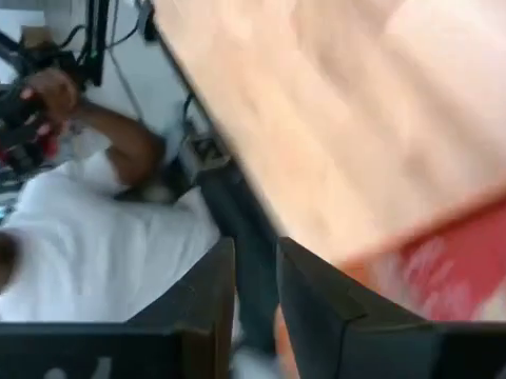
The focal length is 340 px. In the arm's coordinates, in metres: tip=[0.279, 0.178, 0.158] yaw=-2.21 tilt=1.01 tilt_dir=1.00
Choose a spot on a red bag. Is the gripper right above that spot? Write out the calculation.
Red bag: pixel (482, 262)
Where the gripper would land: (495, 161)
Gap right in the image ≈ 0.028 m (measured in the arm's xy plane; from this camera angle, the point appears left of the landing spot)
Gap up in the image ≈ -0.026 m
Image right, in the arm's axes = (cos(yaw), sin(yaw)) = (cos(-2.21), sin(-2.21)) = (-0.597, -0.803)
Image up, in the arm's axes = (-sin(yaw), cos(yaw)) = (0.803, -0.597)
Move = gap right * image right + gap up * image up = 0.028 * (-0.597, -0.803) + (-0.026) * (0.803, -0.597) = (-0.038, -0.007) m
New position = tip + move = (0.279, 0.178) + (-0.038, -0.007) = (0.241, 0.171) m
Length of the move = sqrt((-0.038)^2 + (-0.007)^2) = 0.039 m
Lined up (within 0.02 m)? 0.039 >= 0.02, so no
